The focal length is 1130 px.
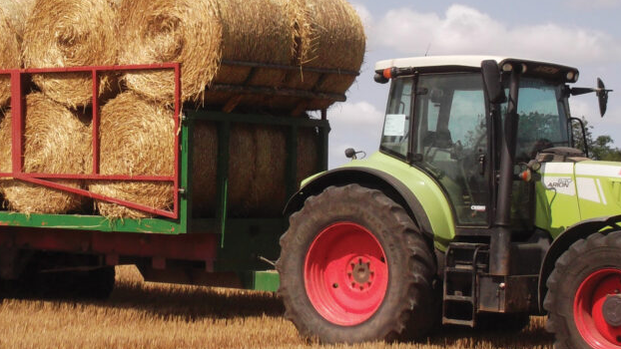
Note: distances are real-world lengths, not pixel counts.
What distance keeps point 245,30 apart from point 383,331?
9.15 feet

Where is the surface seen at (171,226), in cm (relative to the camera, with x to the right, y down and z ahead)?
(-114, 43, 928)

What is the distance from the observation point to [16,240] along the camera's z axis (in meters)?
11.0

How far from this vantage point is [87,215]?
9.98m

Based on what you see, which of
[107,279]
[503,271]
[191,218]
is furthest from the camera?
[107,279]

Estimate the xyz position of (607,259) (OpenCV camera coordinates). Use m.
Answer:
(1.83, 0.53, 7.16)

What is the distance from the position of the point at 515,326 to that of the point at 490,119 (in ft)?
6.77

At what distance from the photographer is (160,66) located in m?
9.27

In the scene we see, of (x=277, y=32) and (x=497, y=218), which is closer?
(x=497, y=218)

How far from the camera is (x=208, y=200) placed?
31.5 feet

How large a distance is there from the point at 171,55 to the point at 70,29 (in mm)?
1201

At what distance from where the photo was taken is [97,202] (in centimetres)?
984

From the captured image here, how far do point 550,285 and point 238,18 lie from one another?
3.42 metres

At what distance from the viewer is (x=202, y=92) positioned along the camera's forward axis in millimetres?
9164

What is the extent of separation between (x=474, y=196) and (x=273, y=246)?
2.61m

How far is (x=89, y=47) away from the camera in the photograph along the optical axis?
32.3ft

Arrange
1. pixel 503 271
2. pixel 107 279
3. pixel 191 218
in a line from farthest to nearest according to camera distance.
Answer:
pixel 107 279
pixel 191 218
pixel 503 271

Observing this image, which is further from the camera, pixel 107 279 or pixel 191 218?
pixel 107 279

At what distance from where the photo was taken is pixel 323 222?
8452 mm

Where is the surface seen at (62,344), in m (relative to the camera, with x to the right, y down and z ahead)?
(-1.79, 1.23, 8.11)

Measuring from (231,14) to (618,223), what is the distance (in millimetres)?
3439

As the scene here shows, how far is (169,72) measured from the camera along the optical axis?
9.28 metres

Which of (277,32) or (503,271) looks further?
(277,32)
